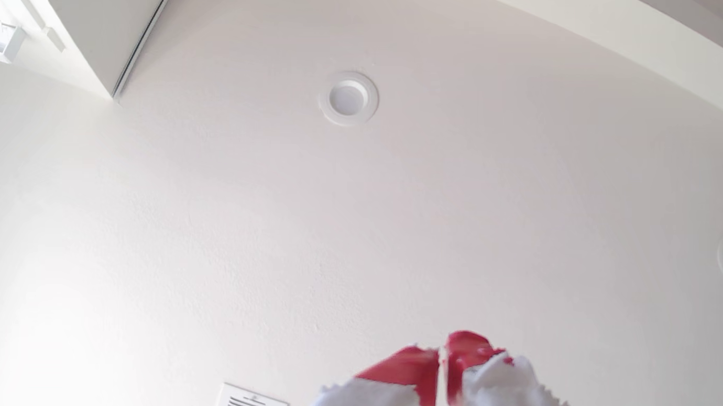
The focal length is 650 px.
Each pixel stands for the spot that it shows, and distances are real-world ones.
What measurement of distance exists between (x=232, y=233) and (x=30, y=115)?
0.673 feet

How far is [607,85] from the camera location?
50.0cm

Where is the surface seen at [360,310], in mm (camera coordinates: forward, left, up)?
(448, 1, -75)

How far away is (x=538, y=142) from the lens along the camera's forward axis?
19.09 inches

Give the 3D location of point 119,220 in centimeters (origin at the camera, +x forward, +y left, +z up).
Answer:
(44.9, 18.0, -1.2)

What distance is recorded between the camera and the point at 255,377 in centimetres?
43.1

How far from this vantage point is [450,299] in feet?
1.499

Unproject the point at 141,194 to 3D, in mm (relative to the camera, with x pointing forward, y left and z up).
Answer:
(454, 163, 7)

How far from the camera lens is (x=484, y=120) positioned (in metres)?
0.485

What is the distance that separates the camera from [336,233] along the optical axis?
0.461m

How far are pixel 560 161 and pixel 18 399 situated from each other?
0.468m

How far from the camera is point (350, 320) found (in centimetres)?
44.6

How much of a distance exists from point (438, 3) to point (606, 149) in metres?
0.181

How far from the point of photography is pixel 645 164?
489mm

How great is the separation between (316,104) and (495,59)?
146 mm

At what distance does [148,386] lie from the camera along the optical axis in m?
0.428

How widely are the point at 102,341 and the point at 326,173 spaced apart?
20.9 cm

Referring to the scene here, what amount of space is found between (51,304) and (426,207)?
29.5cm
